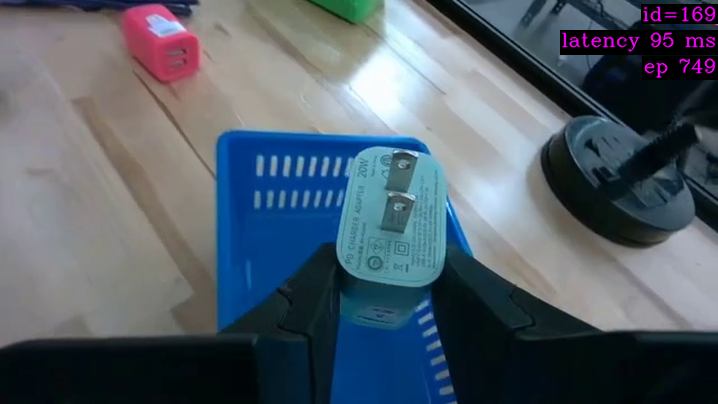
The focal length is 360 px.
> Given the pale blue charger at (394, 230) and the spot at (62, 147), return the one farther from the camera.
spot at (62, 147)
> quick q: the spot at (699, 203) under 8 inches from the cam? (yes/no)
no
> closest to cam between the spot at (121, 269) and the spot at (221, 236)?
spot at (221, 236)
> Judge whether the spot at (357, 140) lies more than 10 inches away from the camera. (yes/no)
no
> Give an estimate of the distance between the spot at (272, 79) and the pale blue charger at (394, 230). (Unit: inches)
9.4
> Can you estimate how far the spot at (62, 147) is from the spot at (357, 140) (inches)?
6.8
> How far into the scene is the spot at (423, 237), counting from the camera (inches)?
3.8
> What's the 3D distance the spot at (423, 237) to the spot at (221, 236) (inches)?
3.4
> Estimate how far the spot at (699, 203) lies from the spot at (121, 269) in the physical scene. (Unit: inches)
19.1
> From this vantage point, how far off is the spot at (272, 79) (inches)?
11.7
